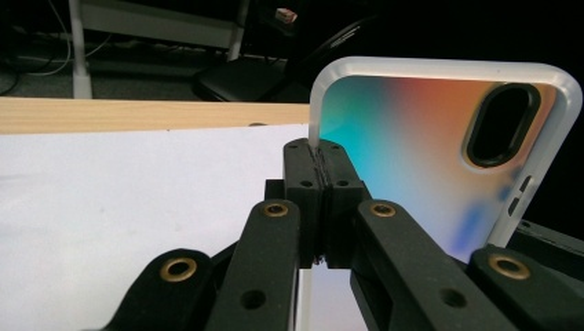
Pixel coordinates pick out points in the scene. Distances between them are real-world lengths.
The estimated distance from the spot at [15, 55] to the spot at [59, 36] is eight inches.
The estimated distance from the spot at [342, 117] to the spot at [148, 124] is thirteen inches.
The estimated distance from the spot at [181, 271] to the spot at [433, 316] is two inches.
